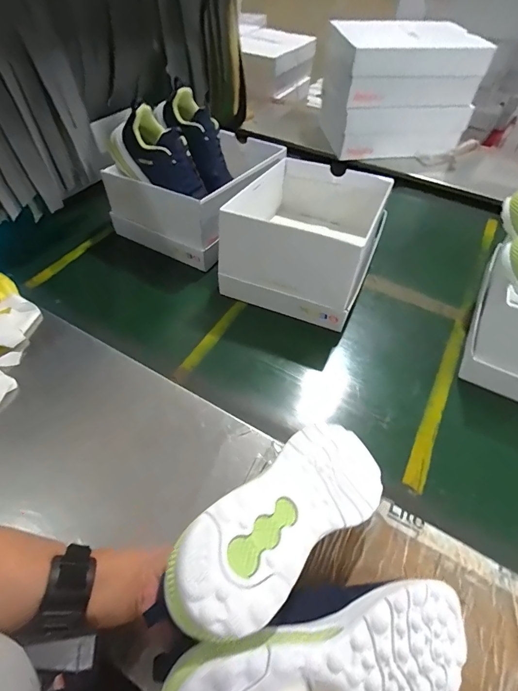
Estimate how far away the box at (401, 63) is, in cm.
87.5
